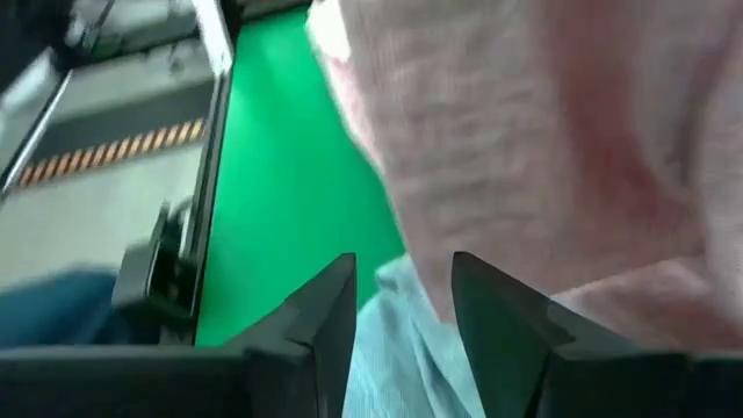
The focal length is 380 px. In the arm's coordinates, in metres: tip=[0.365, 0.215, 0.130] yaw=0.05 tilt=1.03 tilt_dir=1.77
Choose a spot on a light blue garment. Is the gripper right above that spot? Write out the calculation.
Light blue garment: at (401, 337)
Where the gripper would land: (439, 362)
Offset right in the picture ~ -0.019 m
Offset up in the picture ~ 0.017 m
Picture right, in the arm's axes = (cos(yaw), sin(yaw)) = (cos(0.05), sin(0.05)) = (0.999, 0.050)
Picture up, in the arm's axes = (-sin(yaw), cos(yaw)) = (-0.050, 0.999)
Move = offset right * picture right + offset up * picture up = -0.019 * (0.999, 0.050) + 0.017 * (-0.050, 0.999) = (-0.020, 0.016) m
Target = tip + move = (0.365, 0.215) + (-0.020, 0.016) = (0.345, 0.231) m
Length of the move = sqrt((-0.020)**2 + 0.016**2) = 0.026 m
Lined up (within 0.02 m)? 0.026 >= 0.02, so no
